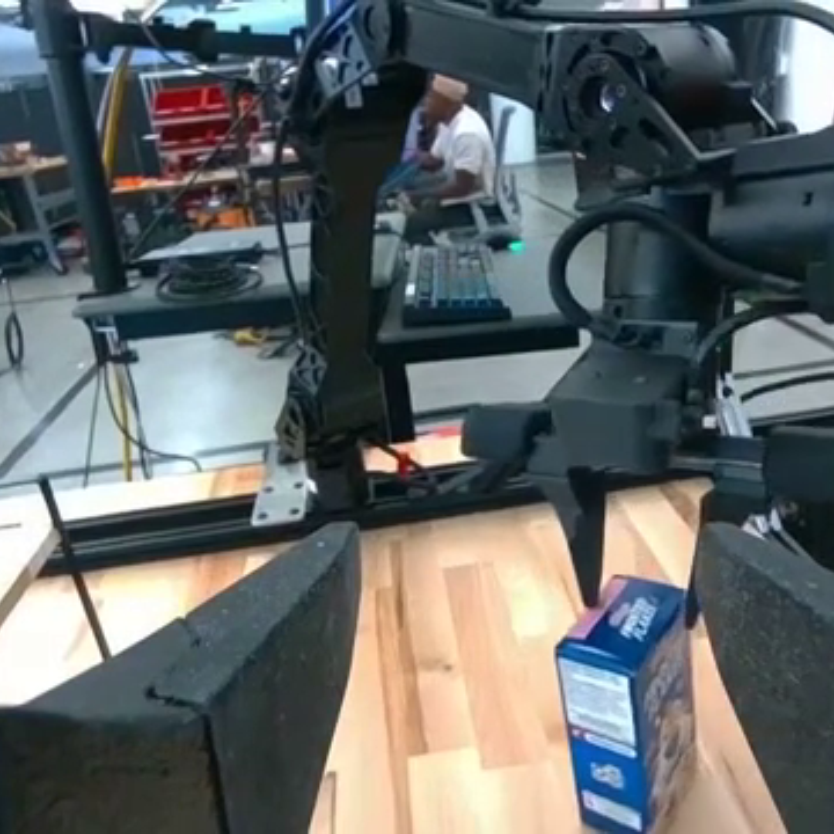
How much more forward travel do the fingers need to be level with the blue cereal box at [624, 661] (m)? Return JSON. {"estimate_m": 0.193}
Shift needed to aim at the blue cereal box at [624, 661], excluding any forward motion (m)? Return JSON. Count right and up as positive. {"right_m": 0.064, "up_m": -0.167}
